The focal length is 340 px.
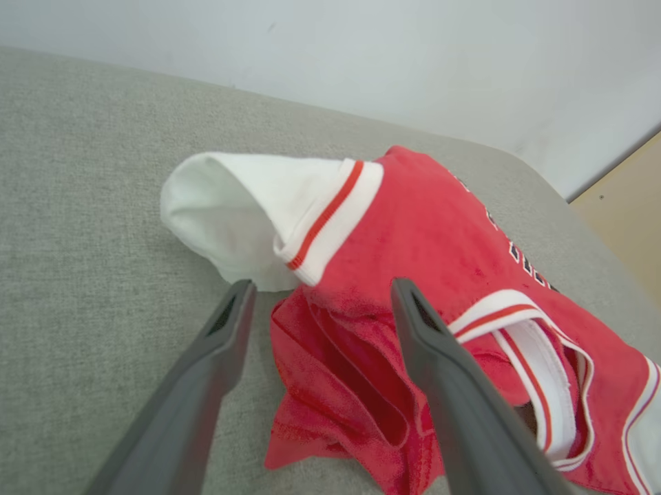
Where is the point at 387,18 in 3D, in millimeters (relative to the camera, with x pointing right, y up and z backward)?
(83, 336, -485)

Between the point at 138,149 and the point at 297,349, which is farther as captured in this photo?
the point at 138,149

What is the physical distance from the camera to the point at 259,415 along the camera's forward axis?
0.131 meters

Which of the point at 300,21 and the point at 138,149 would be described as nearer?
the point at 138,149

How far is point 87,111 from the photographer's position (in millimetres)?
202

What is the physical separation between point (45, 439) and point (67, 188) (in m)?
0.113

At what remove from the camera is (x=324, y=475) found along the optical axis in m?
0.129

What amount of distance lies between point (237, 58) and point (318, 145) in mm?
250

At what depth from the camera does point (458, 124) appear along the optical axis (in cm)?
72.7

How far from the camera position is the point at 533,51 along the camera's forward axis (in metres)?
0.638

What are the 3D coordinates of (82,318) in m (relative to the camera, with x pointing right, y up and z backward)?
(-0.094, -0.027, -0.124)

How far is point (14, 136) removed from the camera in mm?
164

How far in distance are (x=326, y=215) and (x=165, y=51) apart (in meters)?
0.427

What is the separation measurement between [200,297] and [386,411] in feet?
0.299

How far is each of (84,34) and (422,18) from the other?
45.9 centimetres

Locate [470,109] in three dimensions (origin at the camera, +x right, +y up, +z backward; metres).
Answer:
(0.289, 0.286, -0.705)

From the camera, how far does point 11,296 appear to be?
0.118 metres

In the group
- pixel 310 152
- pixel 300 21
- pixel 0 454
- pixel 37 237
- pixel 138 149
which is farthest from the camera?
pixel 300 21

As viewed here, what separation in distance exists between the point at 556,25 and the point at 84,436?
843mm

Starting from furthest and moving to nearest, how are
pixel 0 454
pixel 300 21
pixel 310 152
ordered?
pixel 300 21
pixel 310 152
pixel 0 454

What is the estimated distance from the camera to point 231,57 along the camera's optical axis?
0.447 metres

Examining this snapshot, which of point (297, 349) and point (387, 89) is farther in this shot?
point (387, 89)

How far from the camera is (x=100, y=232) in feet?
0.491
